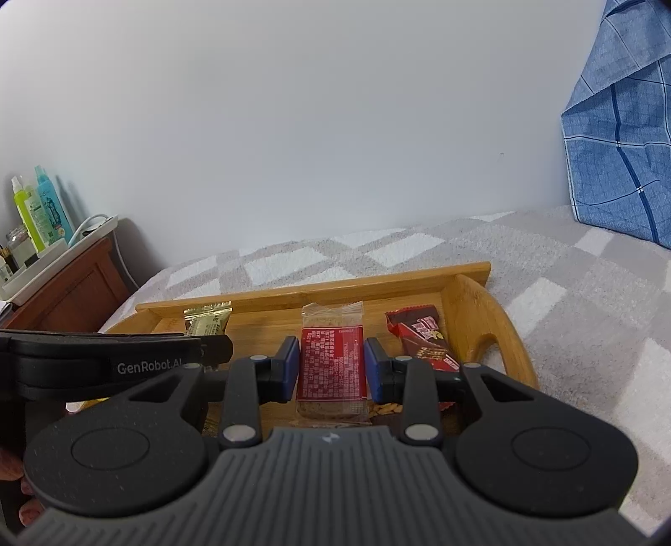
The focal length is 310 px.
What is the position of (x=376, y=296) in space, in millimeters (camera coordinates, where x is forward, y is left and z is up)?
(252, -36, -23)

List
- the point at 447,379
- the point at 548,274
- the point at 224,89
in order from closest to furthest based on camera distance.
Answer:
the point at 447,379, the point at 548,274, the point at 224,89

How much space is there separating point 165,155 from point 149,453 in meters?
0.545

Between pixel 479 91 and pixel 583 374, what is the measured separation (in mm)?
369

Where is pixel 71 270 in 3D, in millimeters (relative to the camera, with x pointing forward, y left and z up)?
(398, 442, -5)

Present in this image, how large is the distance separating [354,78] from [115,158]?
470 millimetres

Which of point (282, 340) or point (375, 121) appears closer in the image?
point (282, 340)

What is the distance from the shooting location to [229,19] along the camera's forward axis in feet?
1.100

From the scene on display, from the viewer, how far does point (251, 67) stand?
14.80 inches

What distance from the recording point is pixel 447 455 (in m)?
0.052

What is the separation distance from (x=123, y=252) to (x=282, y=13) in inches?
22.95

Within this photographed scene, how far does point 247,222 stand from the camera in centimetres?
51.1

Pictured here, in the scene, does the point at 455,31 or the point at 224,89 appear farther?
the point at 224,89

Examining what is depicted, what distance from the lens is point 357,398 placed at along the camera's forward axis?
123mm

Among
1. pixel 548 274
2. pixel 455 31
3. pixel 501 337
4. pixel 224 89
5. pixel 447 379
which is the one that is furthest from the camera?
pixel 224 89

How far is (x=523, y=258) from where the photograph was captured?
0.271 m

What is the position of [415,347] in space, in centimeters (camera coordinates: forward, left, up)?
(17.5, -4.9, -4.7)

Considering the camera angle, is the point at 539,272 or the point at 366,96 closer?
the point at 539,272

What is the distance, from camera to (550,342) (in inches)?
6.83

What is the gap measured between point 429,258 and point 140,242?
0.572m

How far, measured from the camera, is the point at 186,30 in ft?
1.137

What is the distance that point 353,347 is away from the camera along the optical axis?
0.141 m

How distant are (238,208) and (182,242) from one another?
0.153m
